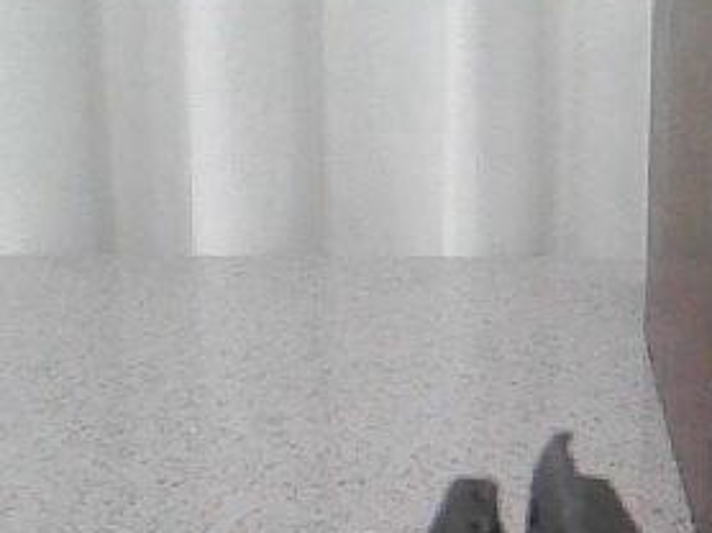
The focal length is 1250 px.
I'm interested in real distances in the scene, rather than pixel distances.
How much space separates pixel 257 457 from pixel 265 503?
0.145 feet

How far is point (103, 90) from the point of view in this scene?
2.601 ft

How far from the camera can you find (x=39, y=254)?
821 mm

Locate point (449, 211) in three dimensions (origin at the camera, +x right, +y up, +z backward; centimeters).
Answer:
(5.8, 3.5, -78.7)

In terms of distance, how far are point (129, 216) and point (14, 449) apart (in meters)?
0.326

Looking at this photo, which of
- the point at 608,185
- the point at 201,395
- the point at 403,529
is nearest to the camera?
the point at 403,529

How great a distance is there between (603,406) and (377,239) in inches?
11.79

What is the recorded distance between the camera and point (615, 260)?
0.779m

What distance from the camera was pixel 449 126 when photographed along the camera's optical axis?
77.1 centimetres

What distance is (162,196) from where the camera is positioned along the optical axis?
807 mm

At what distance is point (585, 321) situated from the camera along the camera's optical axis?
65.2cm

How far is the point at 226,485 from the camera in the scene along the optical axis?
0.457 meters

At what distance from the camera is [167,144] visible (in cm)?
79.7

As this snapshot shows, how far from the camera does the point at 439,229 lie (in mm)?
792

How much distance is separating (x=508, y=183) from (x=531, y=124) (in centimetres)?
4.0

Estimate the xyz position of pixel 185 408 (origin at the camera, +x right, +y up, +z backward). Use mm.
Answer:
(-70, -60, -542)

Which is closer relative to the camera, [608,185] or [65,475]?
[65,475]

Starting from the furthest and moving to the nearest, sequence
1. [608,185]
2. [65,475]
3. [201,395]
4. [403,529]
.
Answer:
[608,185] > [201,395] > [65,475] > [403,529]

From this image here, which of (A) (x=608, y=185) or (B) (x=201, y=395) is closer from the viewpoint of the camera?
(B) (x=201, y=395)

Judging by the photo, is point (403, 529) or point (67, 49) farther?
point (67, 49)

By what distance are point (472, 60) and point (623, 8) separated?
0.096m

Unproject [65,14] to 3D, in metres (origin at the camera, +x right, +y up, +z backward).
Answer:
(-0.170, 0.149, -0.783)

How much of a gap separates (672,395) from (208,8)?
1.368 ft
